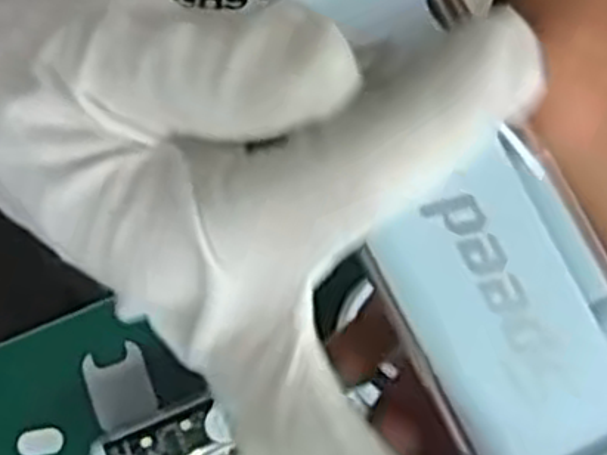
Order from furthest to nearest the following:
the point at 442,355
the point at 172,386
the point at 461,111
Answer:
the point at 172,386
the point at 442,355
the point at 461,111

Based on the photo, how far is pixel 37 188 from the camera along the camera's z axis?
192mm

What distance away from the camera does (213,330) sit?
196 mm

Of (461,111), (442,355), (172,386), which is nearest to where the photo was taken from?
(461,111)

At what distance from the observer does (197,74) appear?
16.8cm

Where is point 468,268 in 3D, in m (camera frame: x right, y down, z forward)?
(0.030, 0.007, 0.194)

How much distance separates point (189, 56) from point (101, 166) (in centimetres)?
3.2

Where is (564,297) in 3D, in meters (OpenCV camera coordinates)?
(0.048, 0.013, 0.195)

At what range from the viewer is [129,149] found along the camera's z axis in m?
0.19

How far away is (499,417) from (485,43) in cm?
6.8

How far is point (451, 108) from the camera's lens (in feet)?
0.58

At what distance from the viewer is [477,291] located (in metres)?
0.19

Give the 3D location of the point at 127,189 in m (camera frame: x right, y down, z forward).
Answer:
(-0.032, -0.007, 0.188)

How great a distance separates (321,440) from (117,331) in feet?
0.84

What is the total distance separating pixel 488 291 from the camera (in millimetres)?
194

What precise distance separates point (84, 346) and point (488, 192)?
27.0cm

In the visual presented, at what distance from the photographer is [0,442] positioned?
1.363 feet

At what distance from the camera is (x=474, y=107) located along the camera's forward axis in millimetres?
179

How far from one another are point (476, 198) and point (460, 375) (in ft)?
0.11

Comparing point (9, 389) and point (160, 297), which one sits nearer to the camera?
point (160, 297)

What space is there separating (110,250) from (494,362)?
73 millimetres

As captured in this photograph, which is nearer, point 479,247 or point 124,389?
point 479,247
